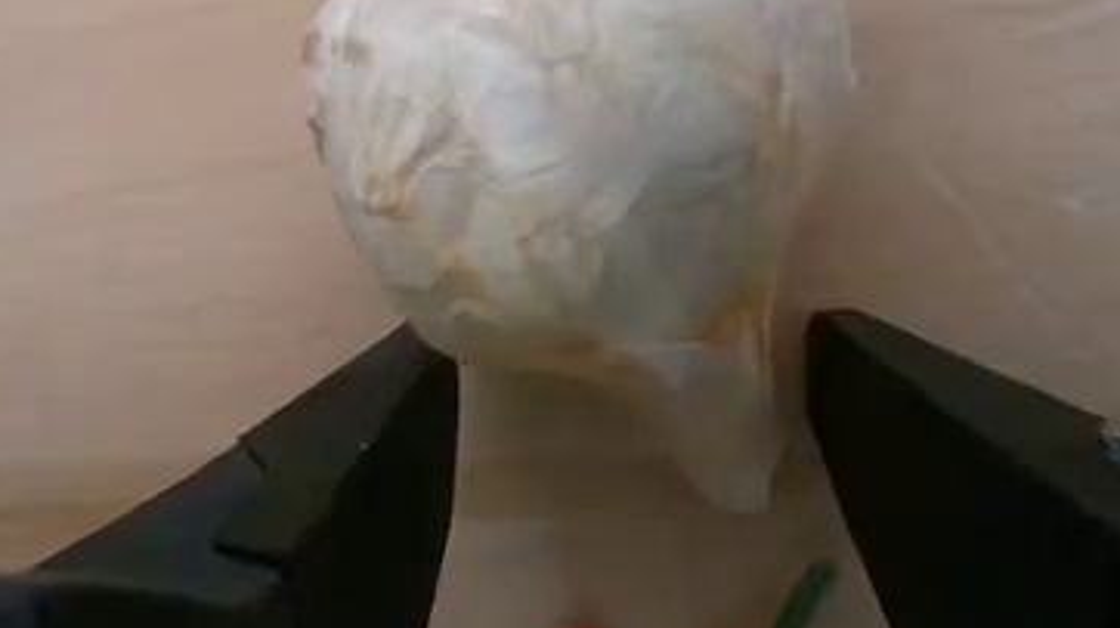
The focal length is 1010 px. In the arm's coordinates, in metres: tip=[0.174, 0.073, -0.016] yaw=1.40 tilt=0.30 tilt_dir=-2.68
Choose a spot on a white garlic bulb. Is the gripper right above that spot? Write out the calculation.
White garlic bulb: at (577, 153)
Where the gripper would land: (629, 364)
Gap right in the picture ≈ 0.001 m
Gap up in the picture ≈ 0.026 m
Picture right, in the arm's axes = (cos(yaw), sin(yaw)) = (cos(1.40), sin(1.40)) = (0.170, 0.985)
Picture up, in the arm's axes = (-sin(yaw), cos(yaw)) = (-0.985, 0.170)
Move = gap right × picture right + gap up × picture up = 0.001 × (0.170, 0.985) + 0.026 × (-0.985, 0.170) = (-0.025, 0.005) m
Target = tip + move = (0.174, 0.073) + (-0.025, 0.005) = (0.149, 0.078) m
Distance to move = √((-0.025)² + 0.005²) = 0.025 m
Lined up (within 0.02 m)? 0.025 ≥ 0.02, so no
